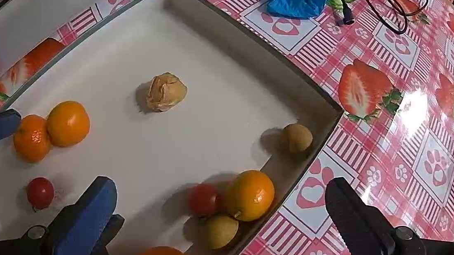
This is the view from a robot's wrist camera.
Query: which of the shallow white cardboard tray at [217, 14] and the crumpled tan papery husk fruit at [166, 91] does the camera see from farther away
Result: The shallow white cardboard tray
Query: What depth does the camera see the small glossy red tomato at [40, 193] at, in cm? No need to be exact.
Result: 15 centimeters
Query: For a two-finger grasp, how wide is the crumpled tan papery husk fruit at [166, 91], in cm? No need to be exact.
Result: 3 centimeters
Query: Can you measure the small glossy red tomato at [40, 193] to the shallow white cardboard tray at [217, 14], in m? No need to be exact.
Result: 0.21 meters
